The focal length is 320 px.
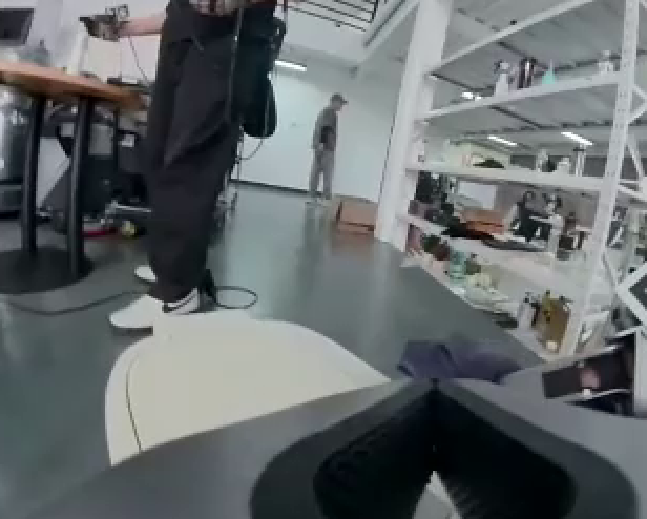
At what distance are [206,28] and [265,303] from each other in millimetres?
1039

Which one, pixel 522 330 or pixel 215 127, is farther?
pixel 522 330

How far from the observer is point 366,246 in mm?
2621

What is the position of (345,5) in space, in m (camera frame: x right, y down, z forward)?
(0.096, -4.091, 4.291)

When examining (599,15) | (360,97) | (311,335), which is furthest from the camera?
(360,97)

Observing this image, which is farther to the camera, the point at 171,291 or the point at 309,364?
the point at 171,291

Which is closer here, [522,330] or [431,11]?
[522,330]

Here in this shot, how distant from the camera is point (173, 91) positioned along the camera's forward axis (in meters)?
1.048

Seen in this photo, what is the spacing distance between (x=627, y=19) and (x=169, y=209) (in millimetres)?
1756

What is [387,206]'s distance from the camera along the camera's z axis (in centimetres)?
273.0

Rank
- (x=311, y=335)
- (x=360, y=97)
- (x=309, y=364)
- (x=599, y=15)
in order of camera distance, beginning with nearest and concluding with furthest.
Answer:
(x=309, y=364) < (x=311, y=335) < (x=599, y=15) < (x=360, y=97)

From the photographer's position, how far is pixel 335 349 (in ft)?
1.072

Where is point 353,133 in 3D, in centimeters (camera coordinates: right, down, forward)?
(48.2, -231.7, 560.6)

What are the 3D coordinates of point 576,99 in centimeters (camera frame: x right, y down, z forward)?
(109.0, -71.9, 99.5)

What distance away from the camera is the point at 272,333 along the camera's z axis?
0.345 meters

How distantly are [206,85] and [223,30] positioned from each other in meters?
0.194

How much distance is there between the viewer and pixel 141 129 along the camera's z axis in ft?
7.714

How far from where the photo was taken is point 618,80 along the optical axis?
0.676 metres

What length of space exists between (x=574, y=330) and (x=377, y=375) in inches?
42.17

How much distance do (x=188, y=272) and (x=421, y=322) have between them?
36.93 inches

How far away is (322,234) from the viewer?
285.0 centimetres

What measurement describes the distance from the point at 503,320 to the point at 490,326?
29.9 centimetres

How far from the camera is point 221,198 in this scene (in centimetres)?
268.5
